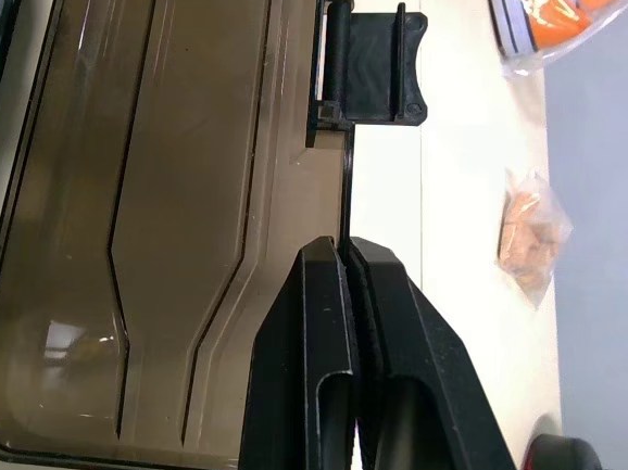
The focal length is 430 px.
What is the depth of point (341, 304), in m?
0.068
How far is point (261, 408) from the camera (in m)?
0.058
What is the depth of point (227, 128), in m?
0.129
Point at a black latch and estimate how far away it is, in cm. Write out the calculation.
Pixel: (371, 49)
Opposite edges: (314, 56), (415, 57)
Size in the image = √((415 - 314)² + (57 - 56)²) = 101 px
True size ≈ 2.6 cm
Distance = focal length · true size / size in the image = 430 · 2.6 / 101 = 11.1 cm
